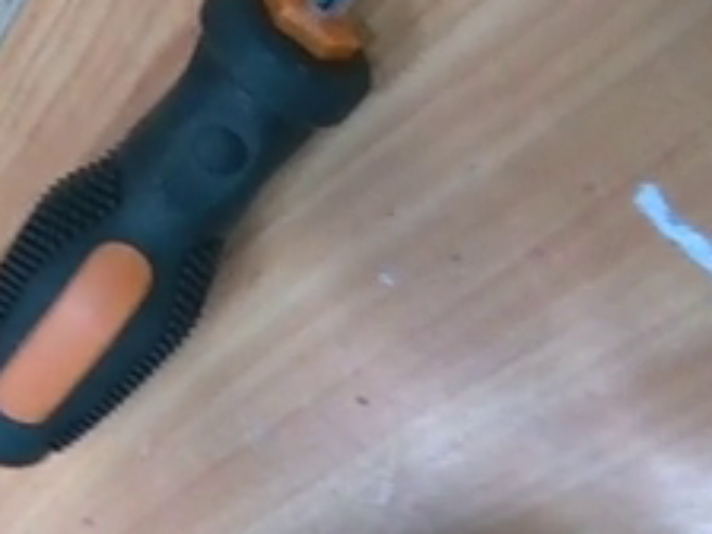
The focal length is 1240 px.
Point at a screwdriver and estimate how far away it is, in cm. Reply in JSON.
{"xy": [106, 274], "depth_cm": 18.1}
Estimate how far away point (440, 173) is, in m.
0.18
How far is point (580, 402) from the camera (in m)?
0.18
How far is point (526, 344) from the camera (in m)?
0.18
